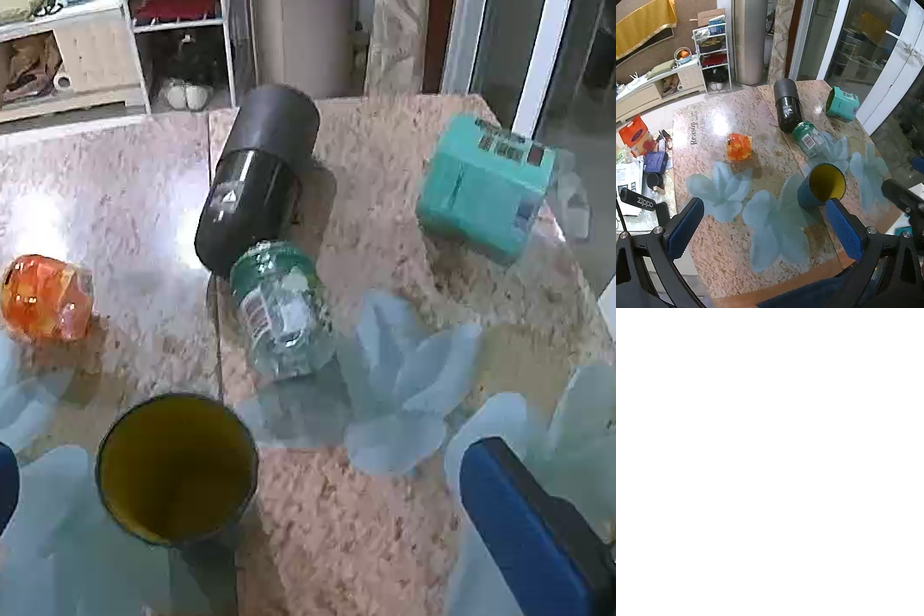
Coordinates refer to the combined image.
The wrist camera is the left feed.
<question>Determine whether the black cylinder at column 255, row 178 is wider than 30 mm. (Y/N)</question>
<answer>Y.</answer>
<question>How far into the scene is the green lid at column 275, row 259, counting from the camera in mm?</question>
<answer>356 mm.</answer>
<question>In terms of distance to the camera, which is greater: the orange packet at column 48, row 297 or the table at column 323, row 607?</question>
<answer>The orange packet.</answer>
